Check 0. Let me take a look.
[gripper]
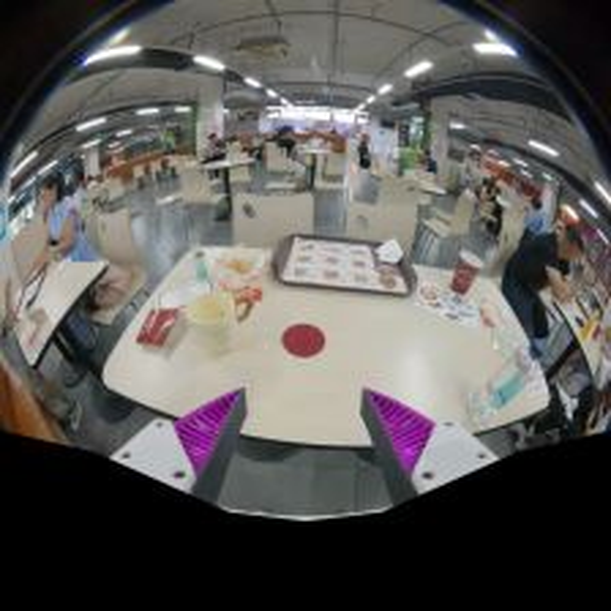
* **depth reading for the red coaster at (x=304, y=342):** 0.498 m
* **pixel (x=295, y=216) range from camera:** 0.942 m
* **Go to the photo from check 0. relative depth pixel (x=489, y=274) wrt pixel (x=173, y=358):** 0.826 m
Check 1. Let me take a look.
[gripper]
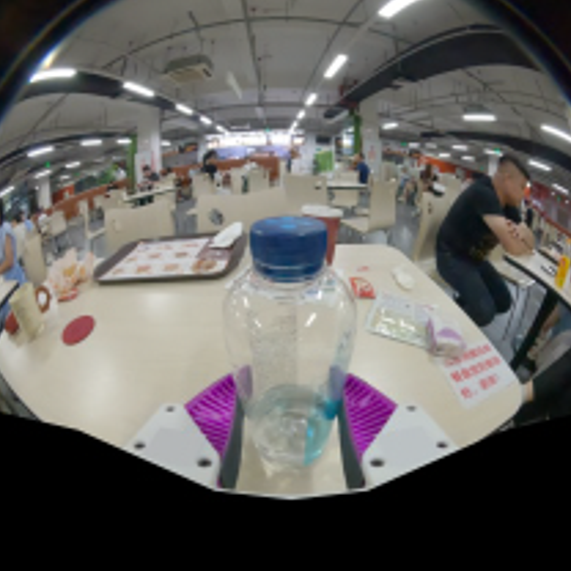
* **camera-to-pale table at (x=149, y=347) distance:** 0.307 m
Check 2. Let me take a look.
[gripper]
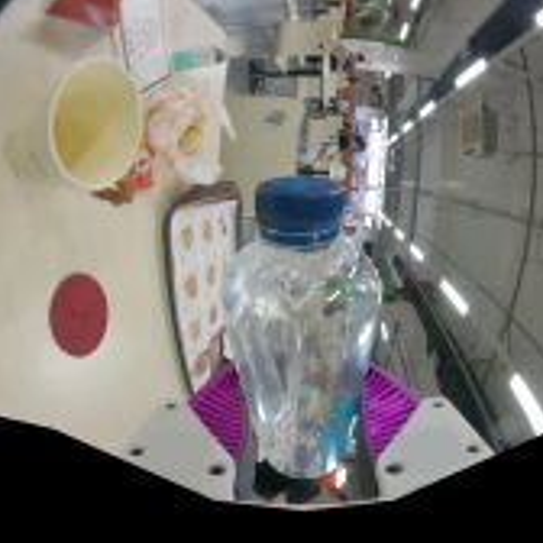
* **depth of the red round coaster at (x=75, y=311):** 0.242 m
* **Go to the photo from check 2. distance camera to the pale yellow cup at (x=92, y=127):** 0.173 m
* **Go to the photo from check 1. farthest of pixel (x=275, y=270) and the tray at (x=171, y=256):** The tray at (x=171, y=256)
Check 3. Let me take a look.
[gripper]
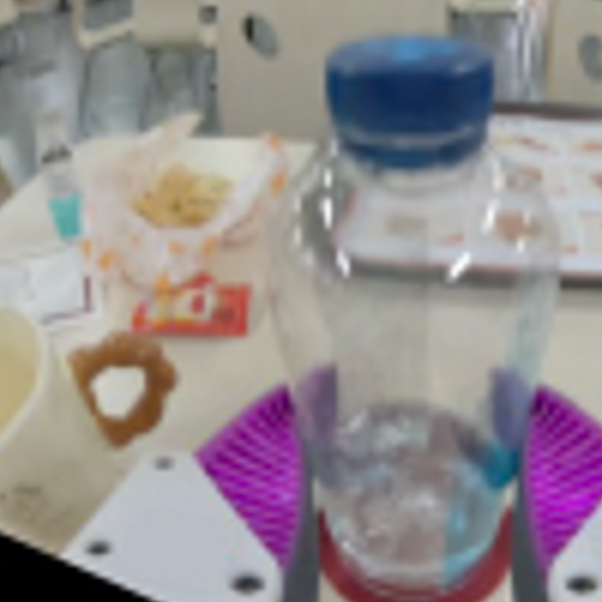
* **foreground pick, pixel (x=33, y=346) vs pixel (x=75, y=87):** Pixel (x=33, y=346)
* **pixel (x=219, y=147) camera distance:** 0.524 m
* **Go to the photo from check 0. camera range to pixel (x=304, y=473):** 0.905 m
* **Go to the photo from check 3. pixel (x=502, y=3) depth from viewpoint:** 2.338 m
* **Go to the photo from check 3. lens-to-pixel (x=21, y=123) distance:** 2.705 m
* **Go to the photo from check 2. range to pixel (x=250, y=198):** 0.774 m
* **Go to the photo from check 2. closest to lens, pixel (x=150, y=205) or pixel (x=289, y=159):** Pixel (x=150, y=205)
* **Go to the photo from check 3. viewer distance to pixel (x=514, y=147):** 0.455 m
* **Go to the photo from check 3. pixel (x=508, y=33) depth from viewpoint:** 3.090 m
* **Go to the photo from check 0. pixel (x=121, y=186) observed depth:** 2.875 m
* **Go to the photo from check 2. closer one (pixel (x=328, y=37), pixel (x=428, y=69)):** Pixel (x=328, y=37)
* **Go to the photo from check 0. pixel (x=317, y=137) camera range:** 5.590 m
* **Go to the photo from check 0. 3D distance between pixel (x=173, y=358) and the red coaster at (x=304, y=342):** 0.285 m
